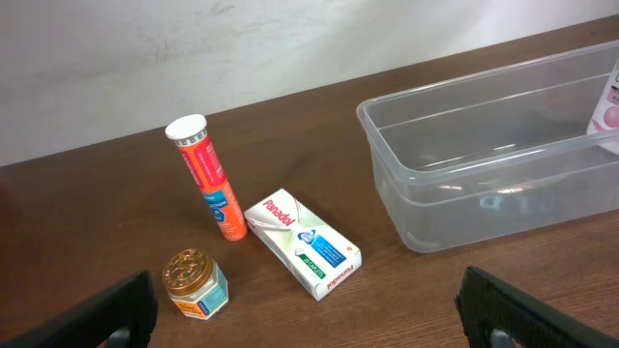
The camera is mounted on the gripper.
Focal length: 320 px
Input: To look directly at the slim orange tube, should a person facing the camera head-on turn right or left? Format: JSON
Output: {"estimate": "right"}
Input: If horizontal pixel positions are counted from the image's left edge, is the slim orange tube's value larger or smaller than the gripper's? Format: JSON
Output: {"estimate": "smaller"}
